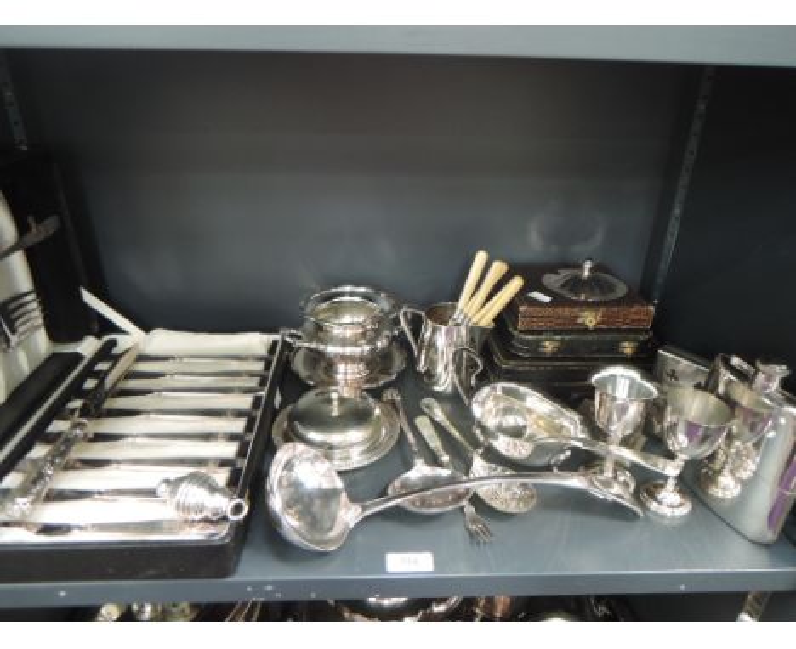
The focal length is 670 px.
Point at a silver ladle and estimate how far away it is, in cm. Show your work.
Location: (334, 513)
Opposite edges: (266, 500), (630, 496)
Apparent span = sqrt((630 - 266)^2 + (500 - 496)^2) = 364 px
Physical span: about 30.6 cm
Depth = focal length * physical span / apparent span = 670 * 30.6 / 364 = 56.3 cm
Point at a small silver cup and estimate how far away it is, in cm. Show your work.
Location: (687, 444)
Opposite edges: (660, 515), (706, 393)
Apparent span = sqrt((706 - 660)^2 + (515 - 393)^2) = 130 px
Physical span: about 11.1 cm
Depth = focal length * physical span / apparent span = 670 * 11.1 / 130 = 57.2 cm
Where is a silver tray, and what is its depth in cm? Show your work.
Location: (327, 378)
Opposite edges: (293, 369), (405, 366)
Apparent span = sqrt((405 - 293)^2 + (369 - 366)^2) = 112 px
Physical span: about 12.6 cm
Depth = focal length * physical span / apparent span = 670 * 12.6 / 112 = 75.4 cm
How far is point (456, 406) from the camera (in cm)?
71.2
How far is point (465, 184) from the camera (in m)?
0.764
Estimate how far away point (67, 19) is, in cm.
44.6
